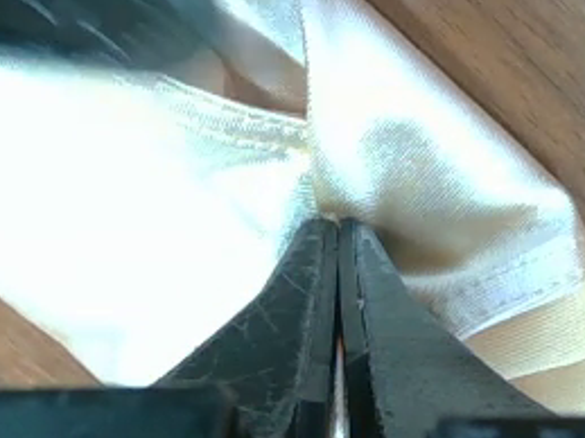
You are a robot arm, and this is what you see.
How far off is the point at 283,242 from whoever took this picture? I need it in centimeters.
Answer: 14.8 centimeters or so.
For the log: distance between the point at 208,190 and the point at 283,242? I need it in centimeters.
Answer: 1.5 centimeters
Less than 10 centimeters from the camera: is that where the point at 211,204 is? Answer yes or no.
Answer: No
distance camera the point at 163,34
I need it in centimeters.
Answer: About 11.6 centimeters.
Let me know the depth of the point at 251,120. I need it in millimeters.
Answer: It's about 141 millimeters away.
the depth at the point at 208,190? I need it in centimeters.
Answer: I'd say 14.7 centimeters.
